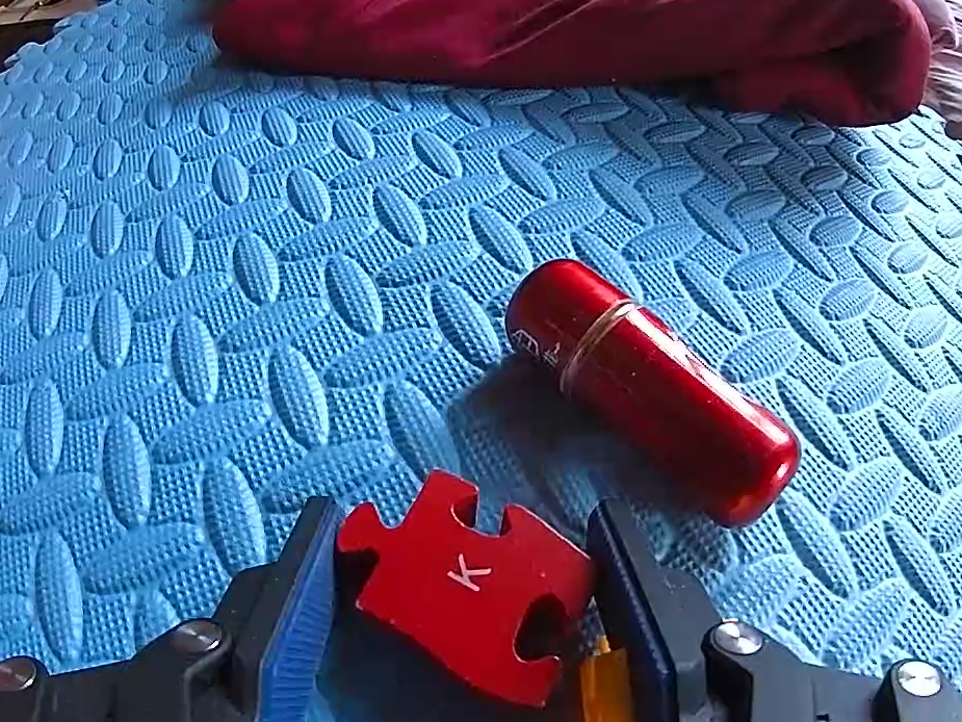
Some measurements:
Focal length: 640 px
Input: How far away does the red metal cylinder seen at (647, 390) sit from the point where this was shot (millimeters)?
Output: 124 millimeters
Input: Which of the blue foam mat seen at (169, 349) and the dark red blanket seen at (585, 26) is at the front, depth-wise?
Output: the blue foam mat
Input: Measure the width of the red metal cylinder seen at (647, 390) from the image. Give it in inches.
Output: 0.9 inches
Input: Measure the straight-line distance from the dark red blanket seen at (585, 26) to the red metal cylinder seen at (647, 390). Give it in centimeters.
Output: 16.6 centimeters
